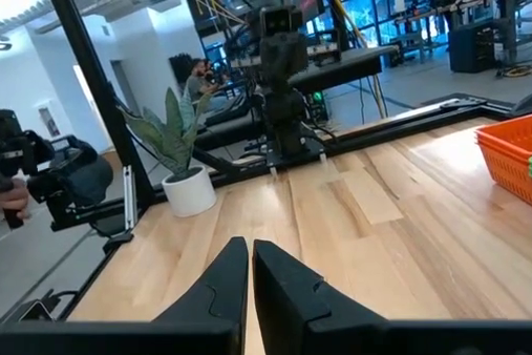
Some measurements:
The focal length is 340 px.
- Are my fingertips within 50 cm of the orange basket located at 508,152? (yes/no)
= yes
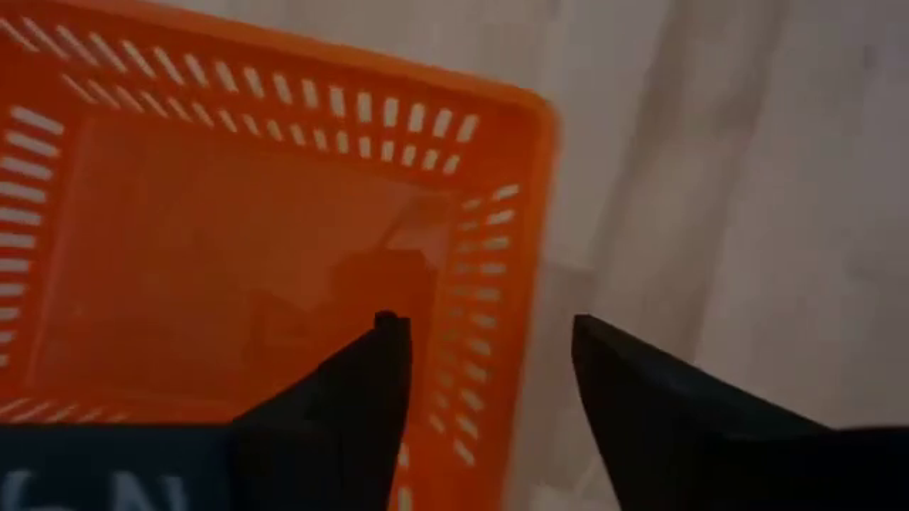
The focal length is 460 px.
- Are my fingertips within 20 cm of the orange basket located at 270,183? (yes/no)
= yes
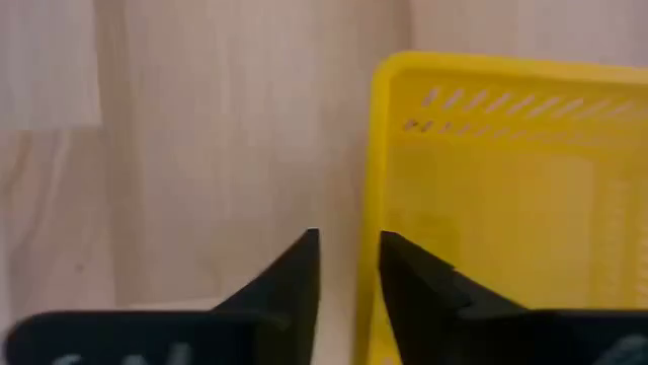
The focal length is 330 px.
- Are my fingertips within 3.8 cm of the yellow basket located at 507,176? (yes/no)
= no
